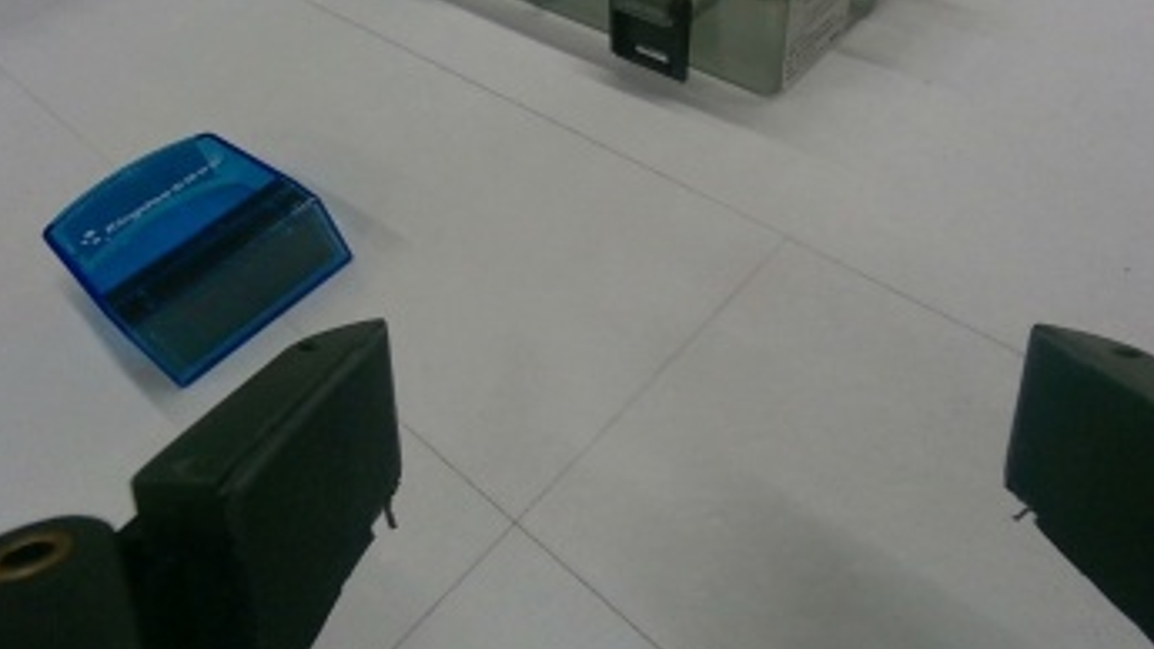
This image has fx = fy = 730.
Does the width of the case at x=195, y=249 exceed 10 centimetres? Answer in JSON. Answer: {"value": false}
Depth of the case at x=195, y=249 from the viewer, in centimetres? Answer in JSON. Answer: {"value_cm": 16.4}
